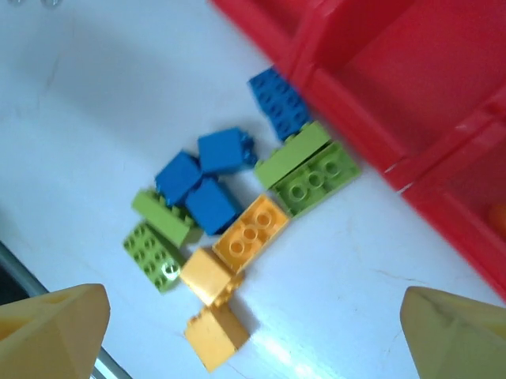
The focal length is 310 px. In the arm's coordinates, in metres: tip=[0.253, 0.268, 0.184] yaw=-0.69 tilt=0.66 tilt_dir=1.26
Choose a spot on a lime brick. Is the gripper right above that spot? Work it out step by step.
Lime brick: pixel (313, 137)
Spot straight below the gripper: (311, 258)
Error right in the image ≈ 0.006 m
Error up in the image ≈ 0.093 m
Image right, in the arm's axes = (cos(yaw), sin(yaw)) = (cos(-0.69), sin(-0.69)) = (0.771, -0.637)
Image up, in the arm's axes = (-sin(yaw), cos(yaw)) = (0.637, 0.771)
Move = error right × image right + error up × image up = 0.006 × (0.771, -0.637) + 0.093 × (0.637, 0.771) = (0.064, 0.068) m
Target = tip + move = (0.253, 0.268) + (0.064, 0.068) = (0.317, 0.336) m
Distance to move = √(0.064² + 0.068²) = 0.093 m
Lined up (within 0.02 m)? 0.093 ≥ 0.02, so no
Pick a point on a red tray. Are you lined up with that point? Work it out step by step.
Red tray: pixel (405, 75)
Spot straight below the gripper: (311, 258)
Error right in the image ≈ 0.079 m
Error up in the image ≈ 0.148 m
Image right, in the arm's axes = (cos(yaw), sin(yaw)) = (cos(-0.69), sin(-0.69)) = (0.771, -0.637)
Image up, in the arm's axes = (-sin(yaw), cos(yaw)) = (0.637, 0.771)
Move = error right × image right + error up × image up = 0.079 × (0.771, -0.637) + 0.148 × (0.637, 0.771) = (0.155, 0.064) m
Target = tip + move = (0.253, 0.268) + (0.155, 0.064) = (0.408, 0.332) m
Distance to move = √(0.155² + 0.064²) = 0.168 m
Lined up (within 0.02 m)? 0.168 ≥ 0.02, so no
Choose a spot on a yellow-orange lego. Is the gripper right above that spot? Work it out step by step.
Yellow-orange lego: pixel (245, 240)
Spot straight below the gripper: (311, 258)
Error right in the image ≈ -0.052 m
Error up in the image ≈ 0.014 m
Image right, in the arm's axes = (cos(yaw), sin(yaw)) = (cos(-0.69), sin(-0.69)) = (0.771, -0.637)
Image up, in the arm's axes = (-sin(yaw), cos(yaw)) = (0.637, 0.771)
Move = error right × image right + error up × image up = -0.052 × (0.771, -0.637) + 0.014 × (0.637, 0.771) = (-0.031, 0.044) m
Target = tip + move = (0.253, 0.268) + (-0.031, 0.044) = (0.222, 0.312) m
Distance to move = √((-0.031)² + 0.044²) = 0.054 m
Lined up (within 0.02 m)? 0.054 ≥ 0.02, so no
